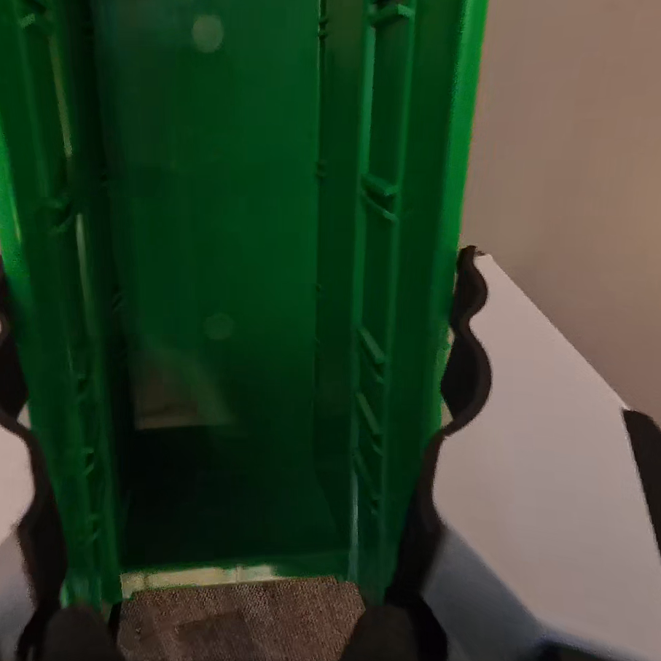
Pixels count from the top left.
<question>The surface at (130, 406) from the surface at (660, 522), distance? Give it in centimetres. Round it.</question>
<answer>around 19 centimetres</answer>
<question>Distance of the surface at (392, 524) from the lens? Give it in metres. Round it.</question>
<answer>around 0.18 metres</answer>
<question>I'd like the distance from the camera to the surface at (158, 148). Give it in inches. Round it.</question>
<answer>around 8 inches</answer>
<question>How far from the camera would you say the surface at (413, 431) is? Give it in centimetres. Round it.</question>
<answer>around 16 centimetres</answer>
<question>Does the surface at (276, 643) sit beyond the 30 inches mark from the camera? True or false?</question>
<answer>true</answer>
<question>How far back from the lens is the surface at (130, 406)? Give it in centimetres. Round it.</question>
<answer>around 22 centimetres</answer>
